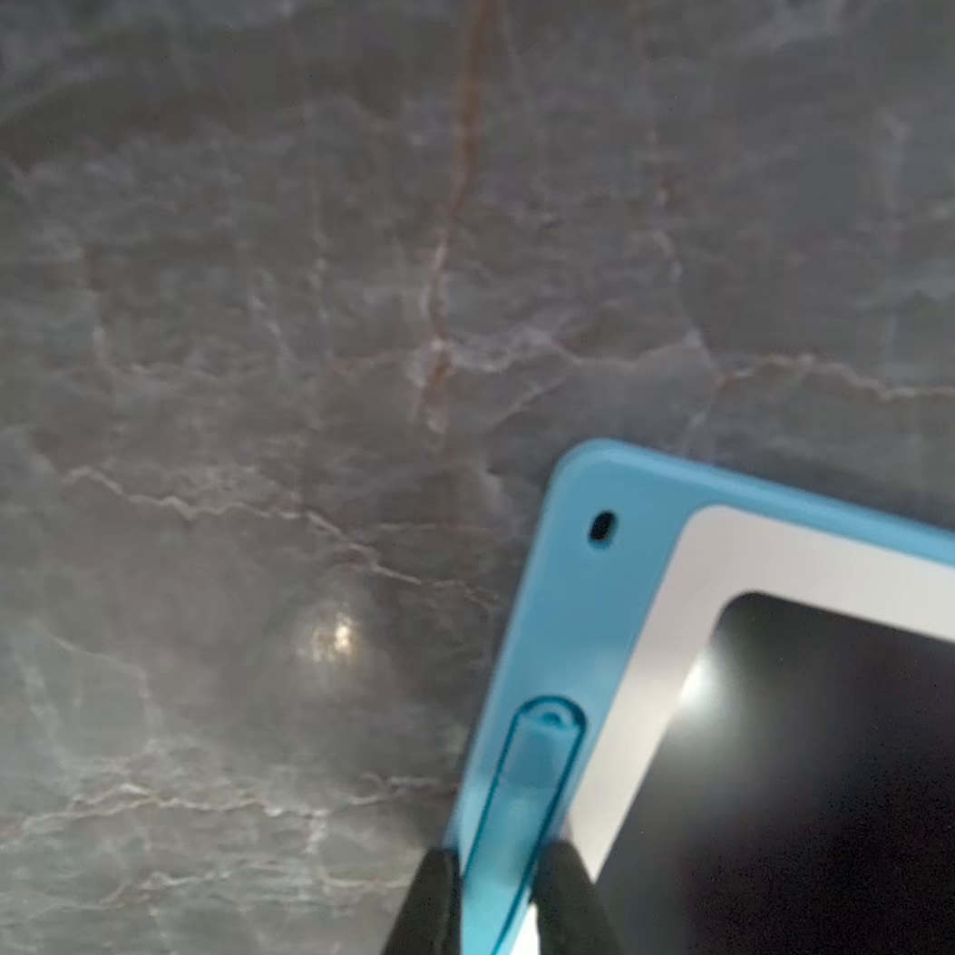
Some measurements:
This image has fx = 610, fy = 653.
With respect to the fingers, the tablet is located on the right.
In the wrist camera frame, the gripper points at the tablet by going up.
